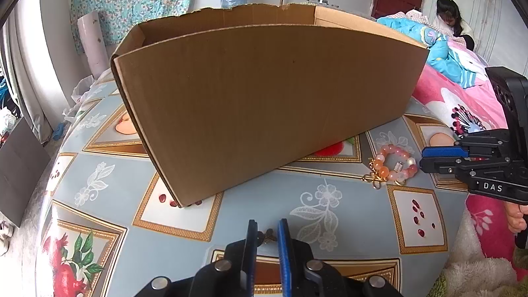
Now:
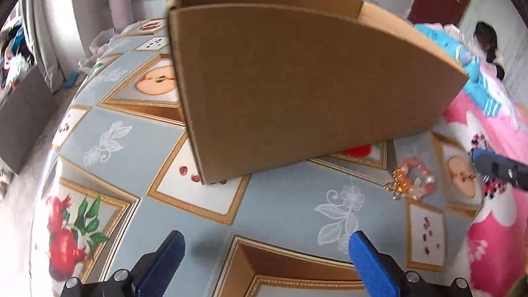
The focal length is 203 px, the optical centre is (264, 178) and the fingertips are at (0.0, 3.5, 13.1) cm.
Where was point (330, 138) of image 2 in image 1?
[299, 142]
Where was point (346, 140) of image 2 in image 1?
[316, 141]
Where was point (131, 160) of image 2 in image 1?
[116, 196]
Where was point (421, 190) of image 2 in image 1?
[403, 174]
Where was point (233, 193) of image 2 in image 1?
[209, 211]
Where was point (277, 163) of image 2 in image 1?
[247, 176]
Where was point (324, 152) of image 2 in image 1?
[294, 158]
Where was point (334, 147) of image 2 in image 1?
[305, 151]
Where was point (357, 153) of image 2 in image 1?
[328, 153]
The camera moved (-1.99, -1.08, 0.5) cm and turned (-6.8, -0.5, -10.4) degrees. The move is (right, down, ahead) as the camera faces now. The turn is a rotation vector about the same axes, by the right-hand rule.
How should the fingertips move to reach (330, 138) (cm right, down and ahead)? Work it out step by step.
Same point in image 1: (299, 142)
Lens distortion: too large to triangulate
Depth by eye ≈ 14.2 cm
Right of the camera ≈ 4.9 cm
Down from the camera ≈ -2.9 cm
Offset = (right, down, depth) - fingertips = (4.9, -2.9, 14.2) - (0.0, 3.5, 13.1) = (4.9, -6.4, 1.1) cm
Between the fingers? no
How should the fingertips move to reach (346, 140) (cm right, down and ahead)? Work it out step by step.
Same point in image 1: (316, 141)
Lens distortion: too large to triangulate
Depth by eye ≈ 15.5 cm
Right of the camera ≈ 6.7 cm
Down from the camera ≈ -3.1 cm
Offset = (right, down, depth) - fingertips = (6.7, -3.1, 15.5) - (0.0, 3.5, 13.1) = (6.7, -6.6, 2.4) cm
Between the fingers? no
